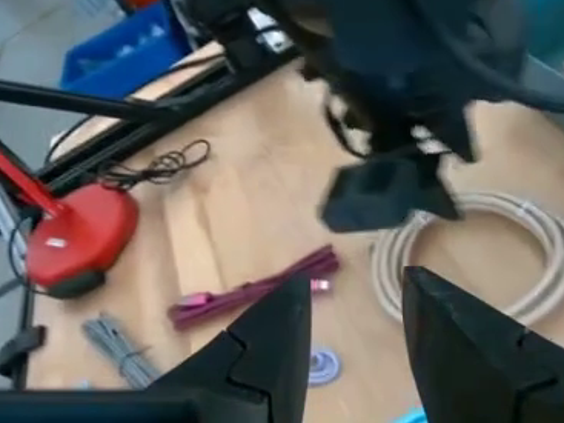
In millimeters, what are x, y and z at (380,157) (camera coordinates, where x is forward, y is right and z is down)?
(280, 56, -30)

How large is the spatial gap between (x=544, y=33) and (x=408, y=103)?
0.27 meters

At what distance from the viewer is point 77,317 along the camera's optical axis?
0.54 metres

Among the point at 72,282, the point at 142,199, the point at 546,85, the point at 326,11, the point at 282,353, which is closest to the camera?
the point at 282,353

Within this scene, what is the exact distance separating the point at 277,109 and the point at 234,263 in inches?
8.90

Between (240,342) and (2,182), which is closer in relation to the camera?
(240,342)

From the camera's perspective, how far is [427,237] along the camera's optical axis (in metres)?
0.41

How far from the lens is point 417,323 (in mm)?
93

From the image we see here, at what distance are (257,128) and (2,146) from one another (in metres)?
0.29

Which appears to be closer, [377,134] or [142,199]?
[377,134]

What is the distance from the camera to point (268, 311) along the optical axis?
0.08 metres

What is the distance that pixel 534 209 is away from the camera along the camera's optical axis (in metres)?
0.38

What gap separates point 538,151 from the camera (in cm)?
41.4

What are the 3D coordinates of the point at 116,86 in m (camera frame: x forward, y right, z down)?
(2.209, -0.726, -0.546)

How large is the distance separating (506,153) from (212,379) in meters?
0.43

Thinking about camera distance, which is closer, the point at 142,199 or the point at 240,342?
the point at 240,342

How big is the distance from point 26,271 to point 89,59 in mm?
2106

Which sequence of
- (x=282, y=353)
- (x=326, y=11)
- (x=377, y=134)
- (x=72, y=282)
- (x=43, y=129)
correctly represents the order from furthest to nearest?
(x=43, y=129)
(x=72, y=282)
(x=377, y=134)
(x=326, y=11)
(x=282, y=353)

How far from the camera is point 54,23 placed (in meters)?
4.21

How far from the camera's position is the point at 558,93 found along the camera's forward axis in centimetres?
37.3

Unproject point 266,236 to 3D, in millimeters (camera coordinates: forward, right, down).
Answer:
(495, -15, 24)

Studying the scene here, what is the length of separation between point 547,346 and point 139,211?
58.6cm

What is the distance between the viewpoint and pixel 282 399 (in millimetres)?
67
